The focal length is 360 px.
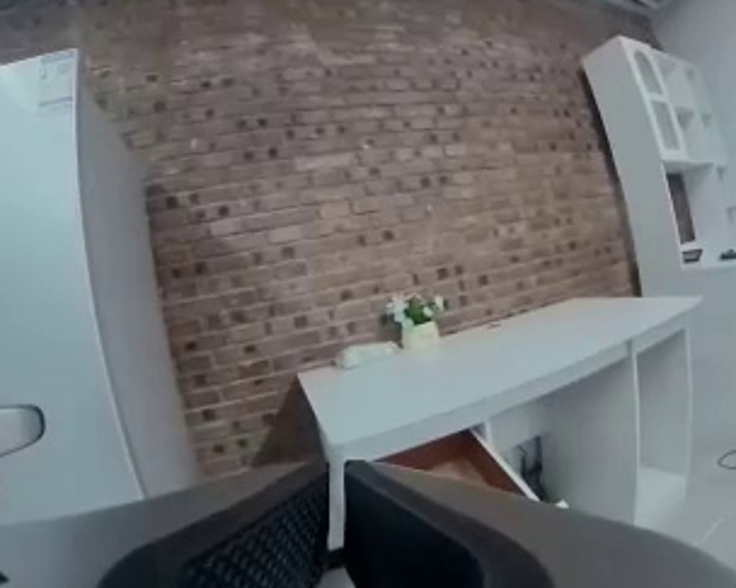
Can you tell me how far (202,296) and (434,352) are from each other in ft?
2.506

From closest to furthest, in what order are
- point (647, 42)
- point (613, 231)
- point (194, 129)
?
point (194, 129), point (613, 231), point (647, 42)

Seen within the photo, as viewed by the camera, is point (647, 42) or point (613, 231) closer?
point (613, 231)

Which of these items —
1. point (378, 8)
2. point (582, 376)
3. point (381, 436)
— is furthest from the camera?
point (378, 8)

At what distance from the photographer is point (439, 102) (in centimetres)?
138.2

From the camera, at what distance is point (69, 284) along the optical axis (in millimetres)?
472

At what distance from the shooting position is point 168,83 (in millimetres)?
1050

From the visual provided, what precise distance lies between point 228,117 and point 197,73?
211 millimetres

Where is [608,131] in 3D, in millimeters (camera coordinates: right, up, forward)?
(1252, 819, 1610)

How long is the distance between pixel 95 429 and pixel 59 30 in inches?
57.49

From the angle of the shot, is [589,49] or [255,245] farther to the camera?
[589,49]

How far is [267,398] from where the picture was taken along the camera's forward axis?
3.807ft

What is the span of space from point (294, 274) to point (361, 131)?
1.923 feet

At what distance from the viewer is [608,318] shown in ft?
3.496

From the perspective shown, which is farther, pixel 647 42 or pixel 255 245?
pixel 647 42

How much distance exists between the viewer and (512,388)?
726mm

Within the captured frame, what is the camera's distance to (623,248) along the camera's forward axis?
1.716m

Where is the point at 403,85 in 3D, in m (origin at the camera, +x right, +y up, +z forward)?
(0.148, 0.828, 1.331)

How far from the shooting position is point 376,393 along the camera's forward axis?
85.7 cm

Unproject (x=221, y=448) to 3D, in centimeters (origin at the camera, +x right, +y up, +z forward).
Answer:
(-47.8, -51.8, 110.8)

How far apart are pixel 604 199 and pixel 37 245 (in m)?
2.167

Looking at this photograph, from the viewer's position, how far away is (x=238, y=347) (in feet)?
3.722

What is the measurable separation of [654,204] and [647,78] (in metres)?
0.640
